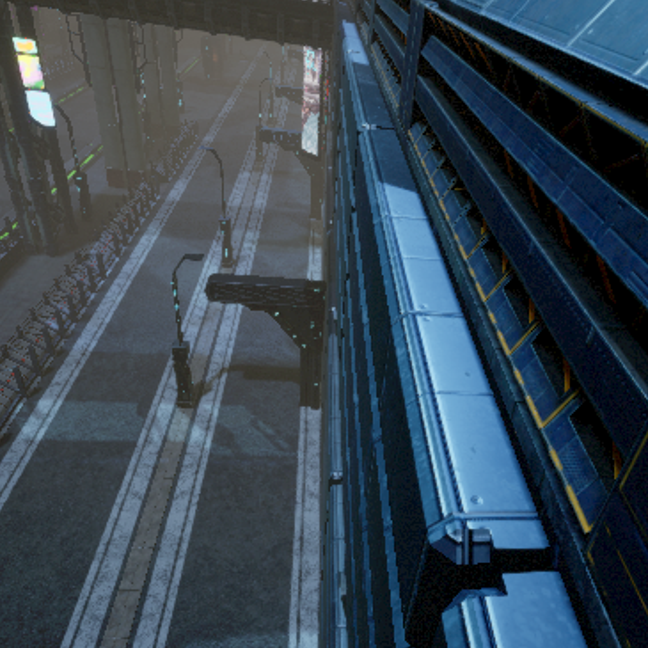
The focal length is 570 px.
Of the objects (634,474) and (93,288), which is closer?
(634,474)

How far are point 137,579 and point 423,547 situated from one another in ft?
48.6

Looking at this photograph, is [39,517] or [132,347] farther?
[132,347]

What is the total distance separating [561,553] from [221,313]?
2490 cm

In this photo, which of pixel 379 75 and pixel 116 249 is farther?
pixel 116 249

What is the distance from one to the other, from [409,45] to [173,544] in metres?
14.0

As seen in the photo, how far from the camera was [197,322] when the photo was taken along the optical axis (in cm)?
2543

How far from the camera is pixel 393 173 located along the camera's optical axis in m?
5.53

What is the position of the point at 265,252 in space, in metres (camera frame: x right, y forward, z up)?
(-2.85, 31.61, 3.62)

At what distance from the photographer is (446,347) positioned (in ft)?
9.86

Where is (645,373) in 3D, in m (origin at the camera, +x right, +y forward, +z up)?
(0.94, 1.52, -0.14)

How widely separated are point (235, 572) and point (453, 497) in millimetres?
14490

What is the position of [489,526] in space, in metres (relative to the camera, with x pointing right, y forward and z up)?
(0.62, 1.98, -0.76)

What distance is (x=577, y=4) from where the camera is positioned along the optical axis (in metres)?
2.53

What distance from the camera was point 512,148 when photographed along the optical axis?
272cm

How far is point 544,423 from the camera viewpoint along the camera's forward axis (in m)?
2.07

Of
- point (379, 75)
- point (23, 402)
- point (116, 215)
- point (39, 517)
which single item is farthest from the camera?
point (116, 215)

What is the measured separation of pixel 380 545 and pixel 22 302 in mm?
25884

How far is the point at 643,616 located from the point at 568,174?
1.57 meters

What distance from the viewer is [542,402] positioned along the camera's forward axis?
7.02ft

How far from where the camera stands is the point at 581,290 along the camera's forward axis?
1.96 metres

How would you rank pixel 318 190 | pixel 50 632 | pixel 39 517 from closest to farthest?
1. pixel 50 632
2. pixel 39 517
3. pixel 318 190

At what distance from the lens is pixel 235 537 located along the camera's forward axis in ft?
52.5
